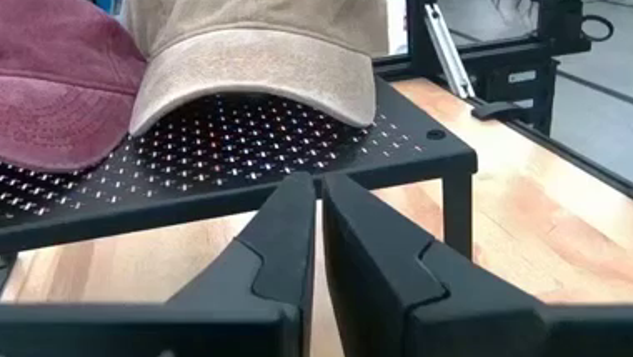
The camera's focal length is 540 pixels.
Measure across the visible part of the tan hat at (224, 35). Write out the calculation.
Physical size ≈ 16.5 cm
Edges: (136, 39), (386, 28)
Apparent size = √((386 - 136)² + (39 - 28)²) = 250 px
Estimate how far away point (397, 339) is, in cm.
6.4
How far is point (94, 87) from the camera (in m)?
0.32
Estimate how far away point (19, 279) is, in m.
0.44
